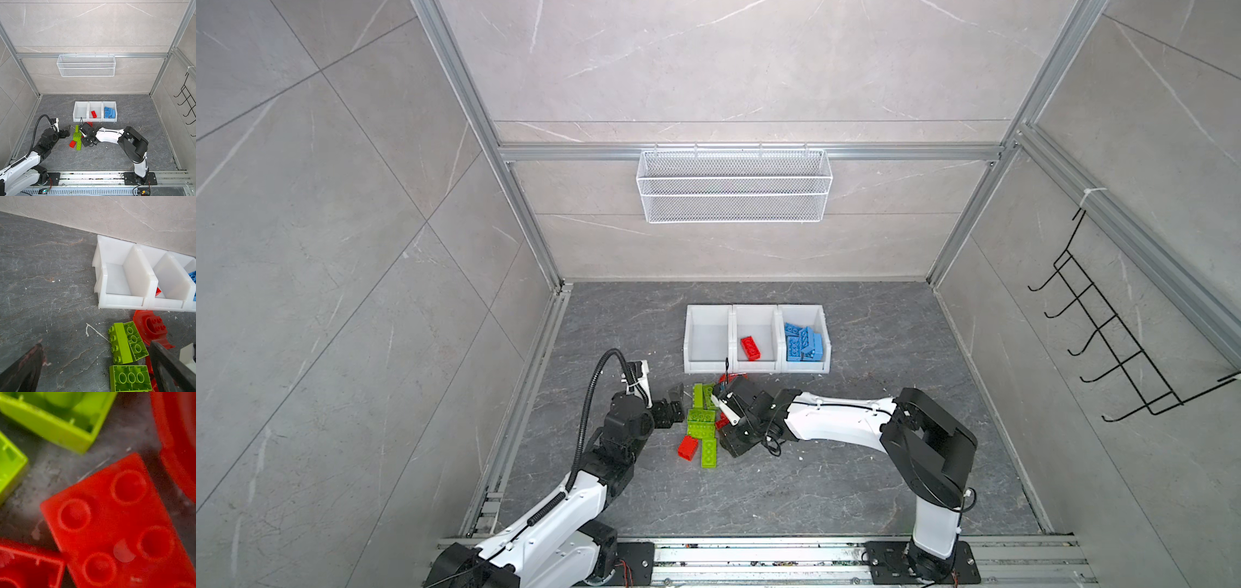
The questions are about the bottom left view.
What is the direct line distance between the spot at pixel [105, 462] and the studs-up red brick located at [137, 572]?
a. 39 mm
b. 84 mm
Answer: a
How far does the spot at pixel [144, 515] sit from the spot at pixel [183, 410]? Roughly is fine.
Answer: 32 mm.
At what distance from the camera does the studs-up red brick located at [137, 572] appear?
a. 82 mm
b. 52 mm
Answer: a
If I'm looking through this camera, how far away is the spot at pixel [27, 438]?
a. 34 mm
b. 20 mm
c. 97 mm
d. 57 mm
Answer: c
Tell me how far into the scene the spot at pixel [144, 515] sits, measured from the camera.
a. 83 mm
b. 144 mm
Answer: a
What's the camera depth reading for the spot at pixel [12, 419]?
a. 145 mm
b. 85 mm
c. 49 mm
d. 250 mm
Answer: b
